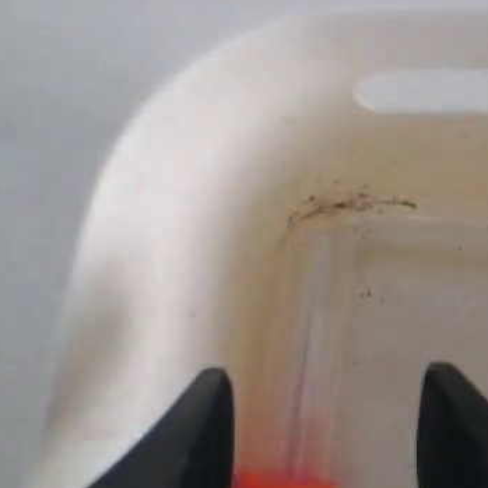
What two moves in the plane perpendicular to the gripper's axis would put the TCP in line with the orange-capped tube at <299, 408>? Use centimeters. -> You'd move 0.9 centimeters to the left and 8.2 centimeters down.
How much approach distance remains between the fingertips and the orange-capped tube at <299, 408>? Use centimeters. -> The orange-capped tube at <299, 408>: 12.2 centimeters.
